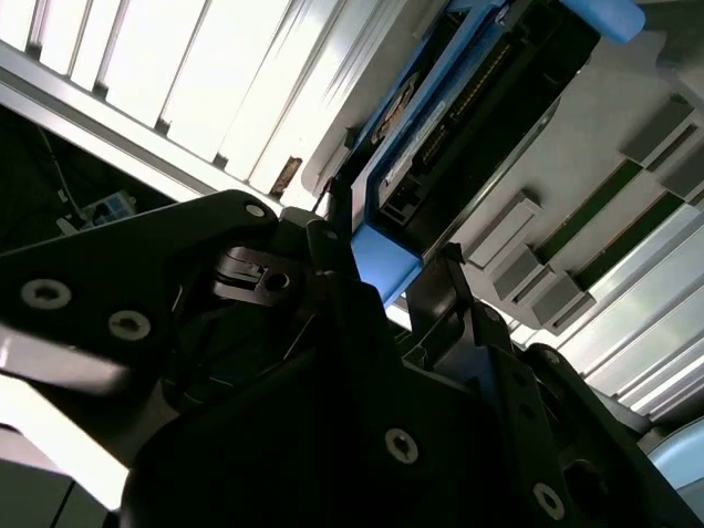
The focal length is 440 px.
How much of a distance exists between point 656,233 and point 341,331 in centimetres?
29.1

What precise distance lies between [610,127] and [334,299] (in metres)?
0.237

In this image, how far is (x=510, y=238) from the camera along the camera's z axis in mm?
276

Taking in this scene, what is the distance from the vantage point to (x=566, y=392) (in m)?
0.107

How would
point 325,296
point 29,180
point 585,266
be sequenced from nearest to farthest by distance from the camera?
point 325,296 → point 585,266 → point 29,180

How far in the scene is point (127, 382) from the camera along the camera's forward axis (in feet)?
0.202

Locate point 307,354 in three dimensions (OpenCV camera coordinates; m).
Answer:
(-0.008, 0.017, 0.082)

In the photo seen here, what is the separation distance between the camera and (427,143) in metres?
0.119

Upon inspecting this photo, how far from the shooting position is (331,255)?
10.7 cm

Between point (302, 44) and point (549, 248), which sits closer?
point (302, 44)

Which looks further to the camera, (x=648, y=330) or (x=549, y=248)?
(x=648, y=330)

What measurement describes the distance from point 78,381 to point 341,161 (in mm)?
192

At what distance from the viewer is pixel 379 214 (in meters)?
0.124

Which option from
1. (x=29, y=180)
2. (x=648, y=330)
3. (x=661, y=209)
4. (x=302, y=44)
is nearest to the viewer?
(x=302, y=44)

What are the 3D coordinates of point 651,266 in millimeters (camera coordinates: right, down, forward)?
(206, 2, 300)

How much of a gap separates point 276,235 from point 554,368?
0.079 metres

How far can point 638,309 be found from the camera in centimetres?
31.7

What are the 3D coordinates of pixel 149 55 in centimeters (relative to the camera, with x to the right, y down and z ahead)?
(-11.6, -11.9, 24.7)

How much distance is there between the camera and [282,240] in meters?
0.110

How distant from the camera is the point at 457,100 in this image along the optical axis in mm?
115

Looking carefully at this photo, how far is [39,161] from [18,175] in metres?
0.082

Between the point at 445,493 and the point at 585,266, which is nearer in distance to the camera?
the point at 445,493
